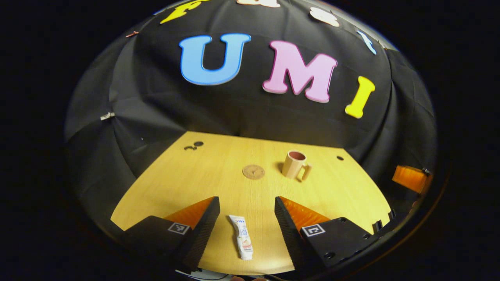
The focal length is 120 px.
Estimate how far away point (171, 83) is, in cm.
48.7
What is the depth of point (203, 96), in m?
0.56
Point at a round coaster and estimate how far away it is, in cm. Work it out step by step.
Pixel: (254, 172)
Edges: (242, 171), (264, 171)
Apparent size = 264 - 242 = 22 px
Actual size ≈ 8.7 cm
Distance from the camera = focal length · actual size / apparent size = 120 · 8.7 / 22 = 47.5 cm
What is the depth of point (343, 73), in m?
0.42
